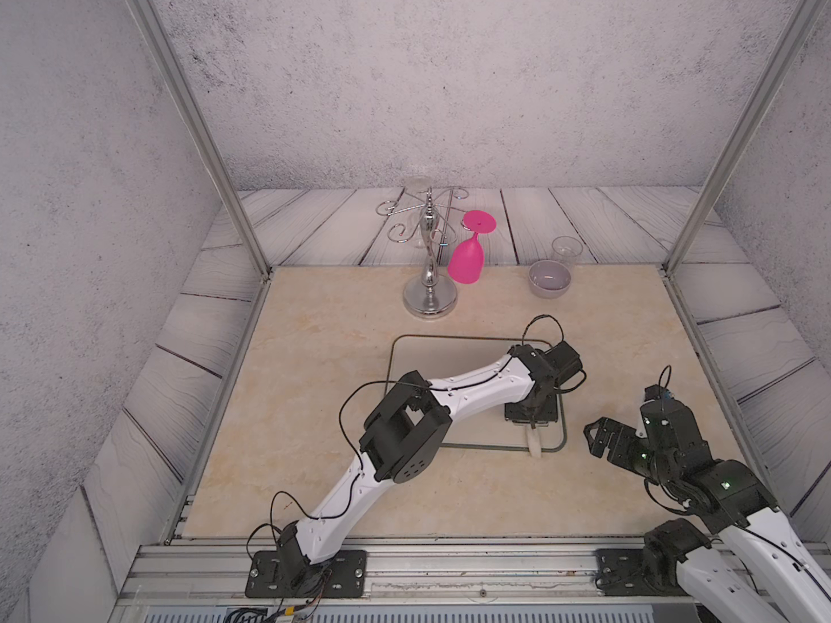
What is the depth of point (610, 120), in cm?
95.0
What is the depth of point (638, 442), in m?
0.683
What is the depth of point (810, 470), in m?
0.808
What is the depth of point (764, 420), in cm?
92.5
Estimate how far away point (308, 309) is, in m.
1.141
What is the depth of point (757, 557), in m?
0.483
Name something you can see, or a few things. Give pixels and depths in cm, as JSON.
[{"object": "silver metal cup rack", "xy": [432, 294], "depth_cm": 115.2}, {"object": "purple translucent bowl", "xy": [548, 278], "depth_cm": 116.7}, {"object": "pink plastic goblet", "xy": [466, 265], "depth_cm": 103.5}, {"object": "clear plastic cup", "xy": [568, 249], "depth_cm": 121.7}, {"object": "right aluminium frame post", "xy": [774, 92], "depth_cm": 87.5}]
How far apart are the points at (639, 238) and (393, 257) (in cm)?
69.5
